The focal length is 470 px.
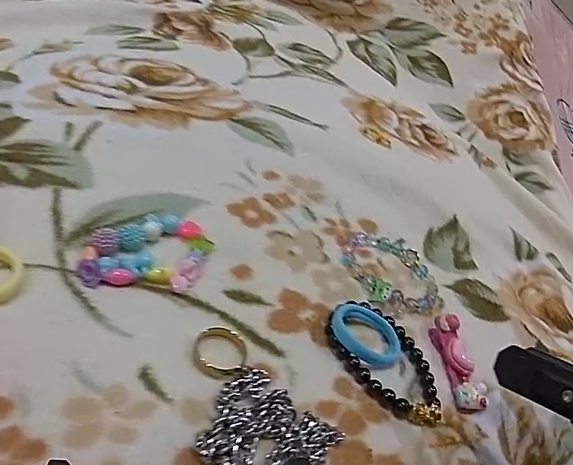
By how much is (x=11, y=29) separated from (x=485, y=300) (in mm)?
437

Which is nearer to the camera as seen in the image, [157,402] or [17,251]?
[157,402]

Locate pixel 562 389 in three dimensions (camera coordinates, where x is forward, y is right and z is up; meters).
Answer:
(0.165, 0.120, -0.055)

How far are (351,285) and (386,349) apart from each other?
4.5 cm

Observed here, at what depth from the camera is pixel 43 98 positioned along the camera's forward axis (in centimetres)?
28.4

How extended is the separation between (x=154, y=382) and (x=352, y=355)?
9.6cm

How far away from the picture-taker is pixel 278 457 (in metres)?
0.16

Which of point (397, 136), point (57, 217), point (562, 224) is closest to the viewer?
point (57, 217)

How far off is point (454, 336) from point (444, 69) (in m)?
0.53

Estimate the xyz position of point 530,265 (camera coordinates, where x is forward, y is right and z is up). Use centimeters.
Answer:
(39.0, 22.5, -1.6)

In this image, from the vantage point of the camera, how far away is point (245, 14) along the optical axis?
0.54 meters

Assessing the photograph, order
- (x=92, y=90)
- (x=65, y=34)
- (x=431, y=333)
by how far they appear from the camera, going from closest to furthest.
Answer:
(x=431, y=333) < (x=92, y=90) < (x=65, y=34)

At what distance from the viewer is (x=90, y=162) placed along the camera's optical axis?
0.836 feet

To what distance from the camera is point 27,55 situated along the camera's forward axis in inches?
12.44

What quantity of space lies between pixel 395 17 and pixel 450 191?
377mm

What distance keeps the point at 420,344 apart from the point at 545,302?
19.2 centimetres

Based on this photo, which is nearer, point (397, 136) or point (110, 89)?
point (110, 89)

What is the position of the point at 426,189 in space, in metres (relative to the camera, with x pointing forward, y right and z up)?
(0.389, 0.119, 0.041)

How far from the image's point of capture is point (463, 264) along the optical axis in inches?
13.26

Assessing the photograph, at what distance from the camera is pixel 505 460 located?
0.20m

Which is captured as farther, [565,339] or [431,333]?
[565,339]

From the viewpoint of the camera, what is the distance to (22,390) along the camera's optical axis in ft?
0.47

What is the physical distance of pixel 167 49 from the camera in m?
0.40
